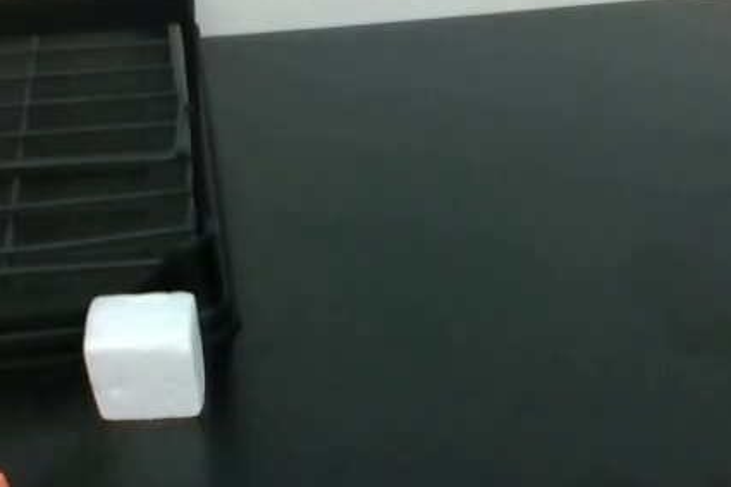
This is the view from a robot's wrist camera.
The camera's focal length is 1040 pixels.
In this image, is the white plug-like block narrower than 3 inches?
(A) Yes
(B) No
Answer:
(A) Yes
